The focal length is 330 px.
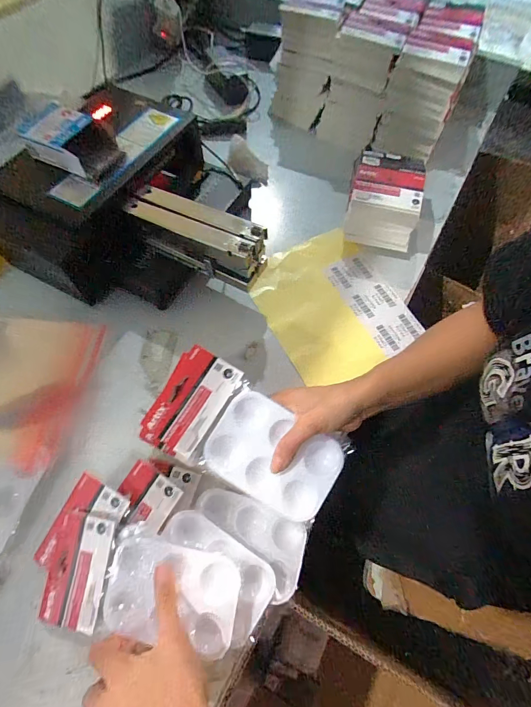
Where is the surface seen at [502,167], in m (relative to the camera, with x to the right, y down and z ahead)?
(0.522, -0.411, 0.739)

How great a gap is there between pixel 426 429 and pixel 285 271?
12.55 inches

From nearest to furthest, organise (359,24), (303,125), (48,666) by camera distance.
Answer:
(48,666), (359,24), (303,125)

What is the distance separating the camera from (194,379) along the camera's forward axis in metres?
0.345

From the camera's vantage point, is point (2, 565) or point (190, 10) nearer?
point (2, 565)

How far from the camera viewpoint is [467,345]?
0.337 m

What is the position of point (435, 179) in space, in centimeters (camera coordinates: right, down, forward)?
(30.7, -31.5, 60.6)

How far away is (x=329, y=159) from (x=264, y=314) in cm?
39.9

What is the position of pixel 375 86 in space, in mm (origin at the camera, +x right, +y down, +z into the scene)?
(185, -449, 568)

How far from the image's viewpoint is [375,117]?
0.591 metres

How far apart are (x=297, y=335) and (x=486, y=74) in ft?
2.232

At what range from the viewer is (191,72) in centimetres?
74.5

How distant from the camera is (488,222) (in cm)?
77.7

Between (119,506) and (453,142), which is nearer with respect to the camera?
(119,506)

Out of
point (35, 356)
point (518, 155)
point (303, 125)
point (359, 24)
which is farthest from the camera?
point (518, 155)

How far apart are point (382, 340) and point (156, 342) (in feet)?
1.040

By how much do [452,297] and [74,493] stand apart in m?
0.662

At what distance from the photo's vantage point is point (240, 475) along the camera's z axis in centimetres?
32.0

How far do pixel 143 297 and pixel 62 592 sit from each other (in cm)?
35.2

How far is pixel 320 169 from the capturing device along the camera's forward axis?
683mm

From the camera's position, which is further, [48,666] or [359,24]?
[359,24]

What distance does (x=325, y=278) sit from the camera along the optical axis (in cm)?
51.9

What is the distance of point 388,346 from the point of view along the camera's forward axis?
1.541 feet
